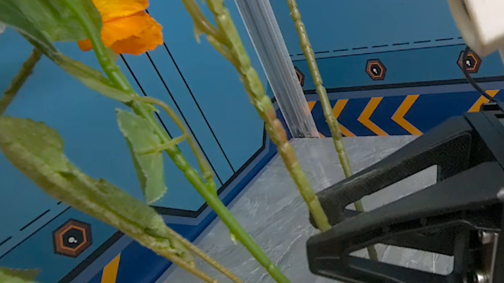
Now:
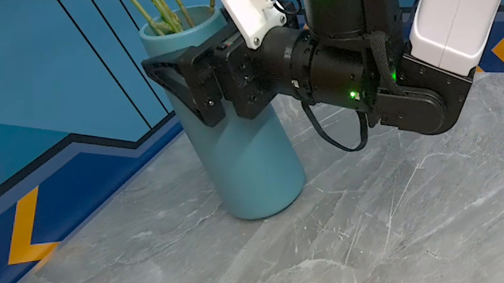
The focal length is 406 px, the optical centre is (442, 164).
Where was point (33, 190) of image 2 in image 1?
[116, 257]
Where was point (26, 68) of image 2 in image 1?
[118, 152]
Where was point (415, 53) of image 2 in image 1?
moved
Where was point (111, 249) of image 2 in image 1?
out of view
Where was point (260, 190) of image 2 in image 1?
hidden
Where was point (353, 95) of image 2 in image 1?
moved
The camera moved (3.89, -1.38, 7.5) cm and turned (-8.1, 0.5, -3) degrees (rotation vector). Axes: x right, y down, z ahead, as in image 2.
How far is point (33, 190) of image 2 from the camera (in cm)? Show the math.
Match in image 1: (116, 257)
Lens distortion: small, but non-square pixels can throw off triangulation
Depth by eye ≈ 50.7 cm
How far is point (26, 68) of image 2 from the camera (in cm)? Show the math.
Match in image 1: (118, 152)
Lens distortion: small, but non-square pixels can throw off triangulation
Depth by eye ≈ 49.0 cm
